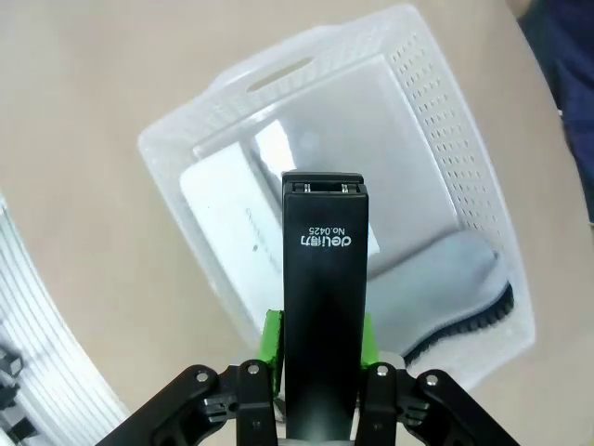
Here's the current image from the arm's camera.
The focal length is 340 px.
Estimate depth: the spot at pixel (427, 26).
Close to 26 centimeters.

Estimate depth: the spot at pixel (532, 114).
Close to 27 centimeters.

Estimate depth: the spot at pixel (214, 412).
Close to 9 centimeters.

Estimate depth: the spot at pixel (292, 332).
Close to 11 centimeters.

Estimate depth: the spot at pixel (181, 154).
Close to 28 centimeters.

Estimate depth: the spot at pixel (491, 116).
Close to 28 centimeters.

